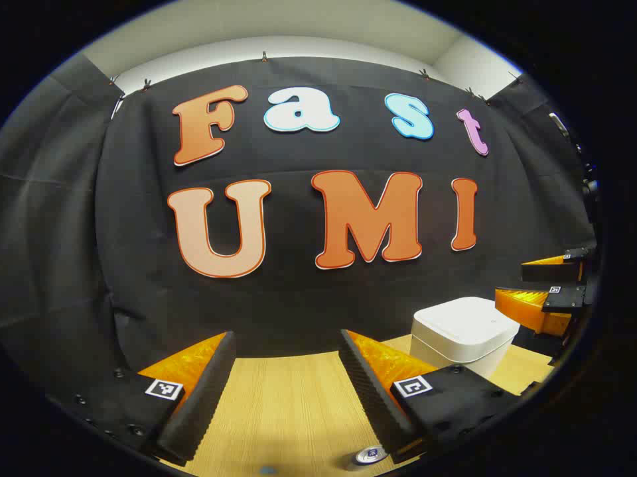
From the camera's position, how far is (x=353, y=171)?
2.047ft

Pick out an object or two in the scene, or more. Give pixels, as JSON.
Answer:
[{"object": "bin", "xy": [463, 331]}, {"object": "pop can", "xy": [370, 455]}]

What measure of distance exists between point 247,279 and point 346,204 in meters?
0.405

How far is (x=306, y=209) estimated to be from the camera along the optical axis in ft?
2.076

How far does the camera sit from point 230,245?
605 mm

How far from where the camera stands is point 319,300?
0.668 m

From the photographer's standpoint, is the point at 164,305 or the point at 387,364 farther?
the point at 164,305

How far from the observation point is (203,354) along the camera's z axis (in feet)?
0.321

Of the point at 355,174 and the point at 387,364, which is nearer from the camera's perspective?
the point at 387,364

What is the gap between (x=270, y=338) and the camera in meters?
0.642

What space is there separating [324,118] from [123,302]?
3.266 ft

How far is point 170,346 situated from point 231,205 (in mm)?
649

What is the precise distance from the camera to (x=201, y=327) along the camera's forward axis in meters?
0.601

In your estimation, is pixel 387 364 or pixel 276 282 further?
pixel 276 282

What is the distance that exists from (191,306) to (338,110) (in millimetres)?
926

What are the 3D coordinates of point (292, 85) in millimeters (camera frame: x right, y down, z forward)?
(-61, -635, 582)

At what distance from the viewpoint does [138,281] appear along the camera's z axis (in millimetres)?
518

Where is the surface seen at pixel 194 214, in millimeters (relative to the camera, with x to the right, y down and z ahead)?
(-391, -91, 587)
